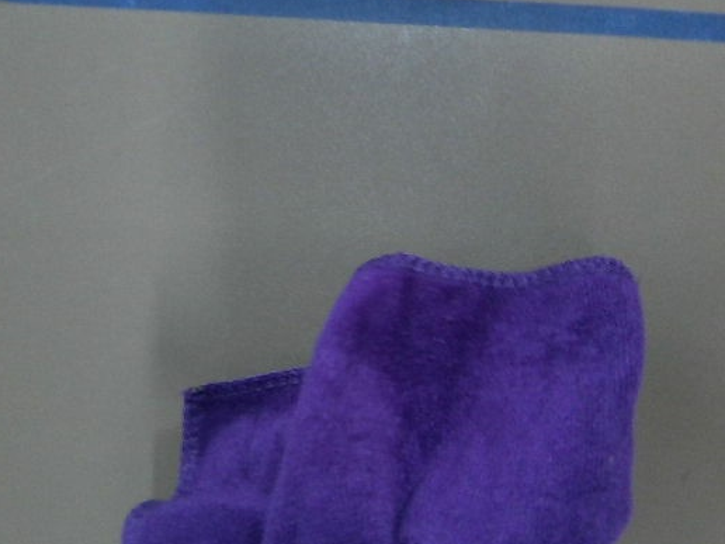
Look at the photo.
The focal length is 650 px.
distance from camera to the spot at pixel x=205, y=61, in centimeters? 22.7 centimeters
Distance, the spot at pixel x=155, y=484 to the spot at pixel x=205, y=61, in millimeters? 147 millimeters
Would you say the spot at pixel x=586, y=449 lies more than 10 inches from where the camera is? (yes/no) no
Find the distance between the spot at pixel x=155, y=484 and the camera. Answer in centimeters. 21.8 centimeters
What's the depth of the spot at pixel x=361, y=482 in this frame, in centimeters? 17.1 centimeters
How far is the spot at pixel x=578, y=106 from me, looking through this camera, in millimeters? 225 millimeters
